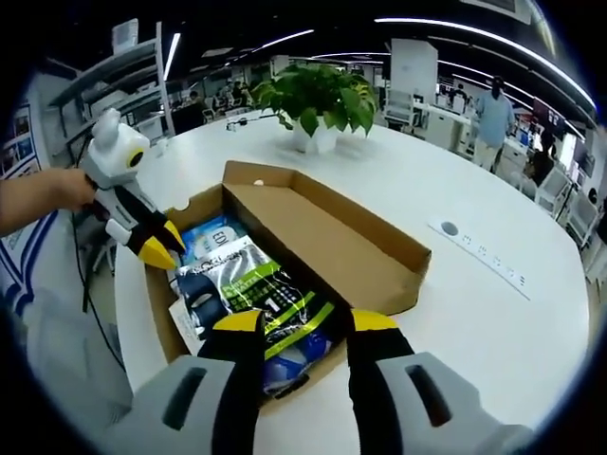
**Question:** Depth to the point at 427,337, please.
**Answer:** The point at 427,337 sits about 18.5 cm away.

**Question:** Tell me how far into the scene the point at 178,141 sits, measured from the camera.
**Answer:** Roughly 99.5 cm from the viewpoint.

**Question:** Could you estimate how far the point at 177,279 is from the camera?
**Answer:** 19.7 cm or so.

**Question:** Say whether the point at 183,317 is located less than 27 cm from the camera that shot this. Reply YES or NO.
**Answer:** YES

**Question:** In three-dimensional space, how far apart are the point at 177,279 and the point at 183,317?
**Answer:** roughly 5.5 cm

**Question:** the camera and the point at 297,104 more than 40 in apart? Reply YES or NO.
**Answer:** NO

